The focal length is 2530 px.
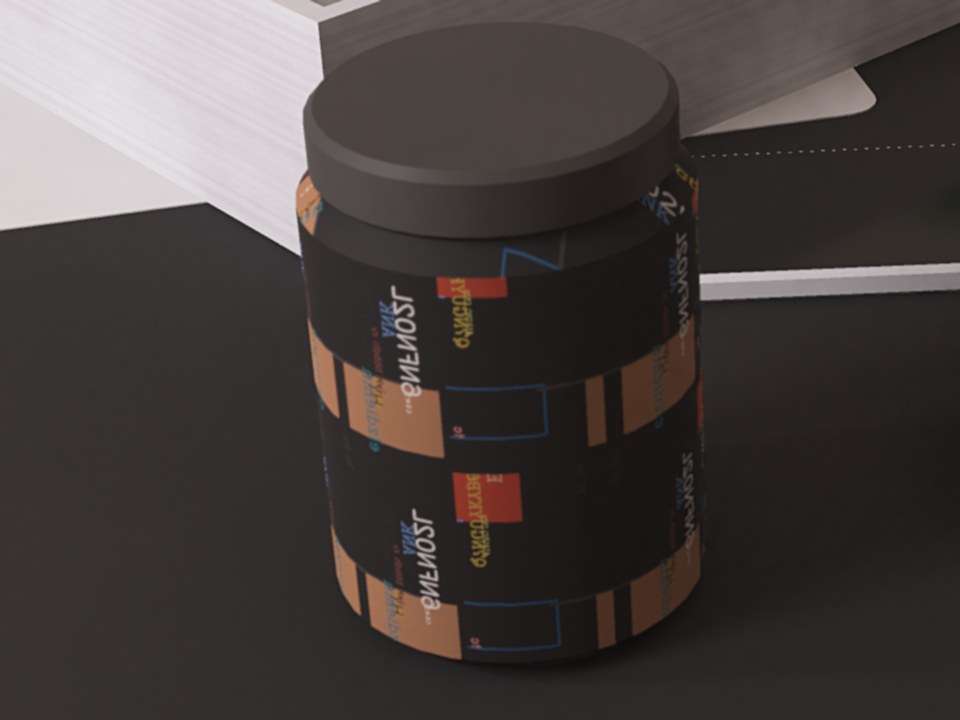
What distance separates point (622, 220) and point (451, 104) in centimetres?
4.2

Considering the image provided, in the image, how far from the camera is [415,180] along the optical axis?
47.2 centimetres

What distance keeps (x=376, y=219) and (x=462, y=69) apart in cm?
4.6

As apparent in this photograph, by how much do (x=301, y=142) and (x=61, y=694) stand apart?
0.639ft

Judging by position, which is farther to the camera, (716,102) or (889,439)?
(716,102)

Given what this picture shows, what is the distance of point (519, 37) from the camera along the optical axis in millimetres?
524

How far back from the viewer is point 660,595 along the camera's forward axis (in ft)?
1.731

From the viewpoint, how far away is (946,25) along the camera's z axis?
80.2 centimetres

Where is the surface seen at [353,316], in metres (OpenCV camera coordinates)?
(-0.025, -0.009, 0.494)

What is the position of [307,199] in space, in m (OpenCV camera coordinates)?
(-0.034, -0.032, 0.504)

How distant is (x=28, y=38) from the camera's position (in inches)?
30.92

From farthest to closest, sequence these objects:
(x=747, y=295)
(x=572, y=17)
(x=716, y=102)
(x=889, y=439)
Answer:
(x=716, y=102), (x=572, y=17), (x=747, y=295), (x=889, y=439)

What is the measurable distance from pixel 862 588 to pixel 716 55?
0.785 feet

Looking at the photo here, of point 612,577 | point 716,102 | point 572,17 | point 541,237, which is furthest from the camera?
point 716,102

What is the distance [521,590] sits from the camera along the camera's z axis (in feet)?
1.680

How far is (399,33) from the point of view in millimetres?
662

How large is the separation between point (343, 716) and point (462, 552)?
0.143ft

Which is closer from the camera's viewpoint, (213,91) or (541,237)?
(541,237)

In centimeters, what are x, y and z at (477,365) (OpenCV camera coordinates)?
(0.0, 0.1, 48.6)

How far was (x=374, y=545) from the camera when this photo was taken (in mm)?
522

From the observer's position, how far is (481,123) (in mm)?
488

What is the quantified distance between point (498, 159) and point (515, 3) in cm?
21.8

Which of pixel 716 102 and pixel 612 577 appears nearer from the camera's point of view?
pixel 612 577
